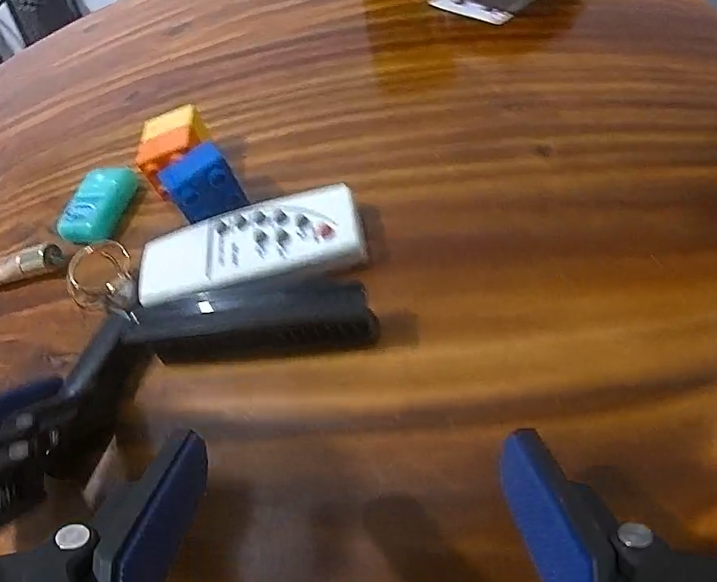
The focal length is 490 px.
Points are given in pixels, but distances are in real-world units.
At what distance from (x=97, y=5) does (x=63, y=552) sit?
228.7cm

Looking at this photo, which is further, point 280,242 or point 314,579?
point 280,242

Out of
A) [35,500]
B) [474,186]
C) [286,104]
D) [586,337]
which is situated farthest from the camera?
[286,104]

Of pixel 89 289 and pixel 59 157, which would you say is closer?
pixel 89 289

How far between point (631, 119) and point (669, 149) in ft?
0.089

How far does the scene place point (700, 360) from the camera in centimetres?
15.2

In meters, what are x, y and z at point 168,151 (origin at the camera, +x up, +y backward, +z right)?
(0.073, -0.234, -0.098)

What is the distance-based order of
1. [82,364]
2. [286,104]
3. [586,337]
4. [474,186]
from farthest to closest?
1. [286,104]
2. [474,186]
3. [82,364]
4. [586,337]

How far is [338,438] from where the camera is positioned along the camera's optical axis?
0.170 meters

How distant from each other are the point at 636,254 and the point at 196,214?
0.203m

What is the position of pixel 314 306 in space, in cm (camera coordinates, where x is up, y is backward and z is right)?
(-0.5, -17.2, -1.6)

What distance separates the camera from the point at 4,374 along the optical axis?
0.735 feet

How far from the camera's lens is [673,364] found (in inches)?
6.08

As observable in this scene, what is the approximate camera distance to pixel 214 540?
0.157 m

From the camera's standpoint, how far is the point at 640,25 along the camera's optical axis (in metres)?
0.271

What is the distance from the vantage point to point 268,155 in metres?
0.261

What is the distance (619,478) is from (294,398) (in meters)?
0.122

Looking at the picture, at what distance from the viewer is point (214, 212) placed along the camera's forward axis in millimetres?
235

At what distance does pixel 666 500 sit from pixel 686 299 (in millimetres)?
81

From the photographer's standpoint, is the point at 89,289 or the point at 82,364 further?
the point at 89,289

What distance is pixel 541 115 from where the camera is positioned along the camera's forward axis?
0.773ft

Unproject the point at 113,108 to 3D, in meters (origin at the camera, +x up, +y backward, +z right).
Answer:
(0.152, -0.348, -0.200)

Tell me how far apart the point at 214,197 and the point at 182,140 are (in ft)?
0.128
